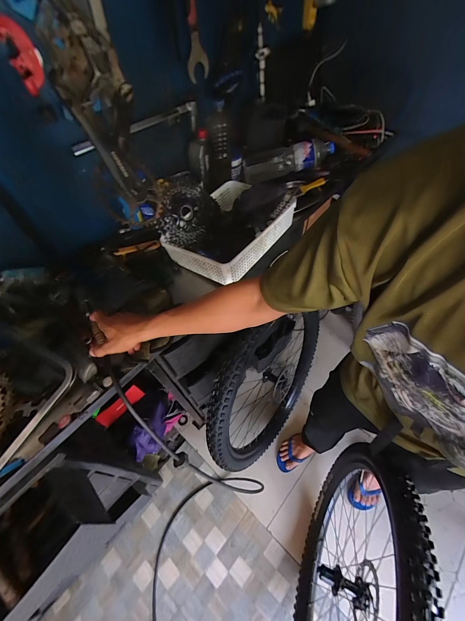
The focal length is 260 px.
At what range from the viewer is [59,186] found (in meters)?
0.650

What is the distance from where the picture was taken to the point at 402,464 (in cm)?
59.3

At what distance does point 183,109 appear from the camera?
0.769 metres

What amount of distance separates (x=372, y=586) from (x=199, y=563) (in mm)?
662

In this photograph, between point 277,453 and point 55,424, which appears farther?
point 277,453

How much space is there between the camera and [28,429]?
0.438 m

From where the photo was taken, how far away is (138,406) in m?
1.088

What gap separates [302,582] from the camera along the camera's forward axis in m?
0.945

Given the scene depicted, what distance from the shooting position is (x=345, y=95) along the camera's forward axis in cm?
104.7

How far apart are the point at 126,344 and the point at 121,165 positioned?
13.03 inches

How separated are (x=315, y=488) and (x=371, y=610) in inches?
18.86

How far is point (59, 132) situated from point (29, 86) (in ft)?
0.268

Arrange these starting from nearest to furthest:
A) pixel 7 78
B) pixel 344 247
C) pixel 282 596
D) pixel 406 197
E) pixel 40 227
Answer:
pixel 406 197 → pixel 344 247 → pixel 7 78 → pixel 40 227 → pixel 282 596

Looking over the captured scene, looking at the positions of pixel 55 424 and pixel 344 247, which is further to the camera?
pixel 55 424

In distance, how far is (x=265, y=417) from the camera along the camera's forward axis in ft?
3.906

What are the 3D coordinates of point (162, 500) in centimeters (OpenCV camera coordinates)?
(-30.6, 83.3, 113.6)

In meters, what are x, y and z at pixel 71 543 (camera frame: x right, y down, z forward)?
(-0.318, 0.461, 0.513)

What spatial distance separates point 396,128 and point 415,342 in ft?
3.747

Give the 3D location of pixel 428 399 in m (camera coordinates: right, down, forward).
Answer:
(0.244, 0.111, 0.322)

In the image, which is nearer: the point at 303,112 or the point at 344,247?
the point at 344,247

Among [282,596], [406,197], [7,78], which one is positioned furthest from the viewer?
[282,596]

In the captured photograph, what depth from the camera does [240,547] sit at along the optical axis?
103.5 centimetres

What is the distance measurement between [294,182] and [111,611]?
1694 mm
